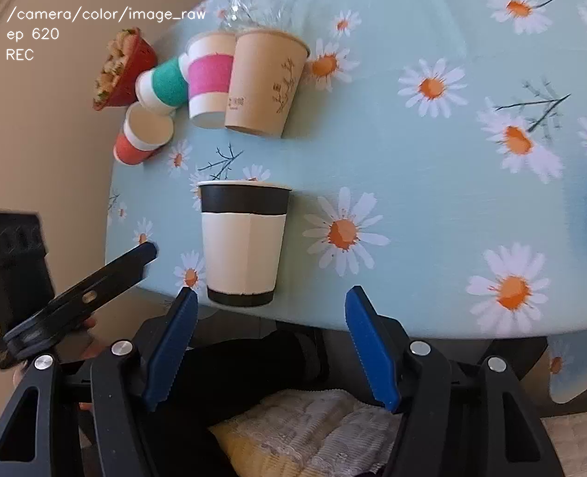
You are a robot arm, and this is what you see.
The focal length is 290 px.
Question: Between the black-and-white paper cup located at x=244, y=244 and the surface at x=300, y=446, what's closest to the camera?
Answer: The nearer one is the black-and-white paper cup located at x=244, y=244.

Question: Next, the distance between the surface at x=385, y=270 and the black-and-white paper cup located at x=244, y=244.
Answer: Approximately 10.2 centimeters.

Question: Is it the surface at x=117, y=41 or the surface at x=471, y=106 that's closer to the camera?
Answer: The nearer one is the surface at x=471, y=106.

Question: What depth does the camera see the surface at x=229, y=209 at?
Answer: Around 19.1 centimeters.

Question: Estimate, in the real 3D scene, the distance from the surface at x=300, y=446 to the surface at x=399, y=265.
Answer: Roughly 32.4 centimeters in a straight line.

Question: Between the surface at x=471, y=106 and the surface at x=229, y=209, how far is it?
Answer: They're about 19.1 centimeters apart.

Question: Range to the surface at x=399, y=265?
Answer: It's about 18.8 centimeters away.

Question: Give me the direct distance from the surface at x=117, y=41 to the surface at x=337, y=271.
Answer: About 58.5 centimeters, straight-line.

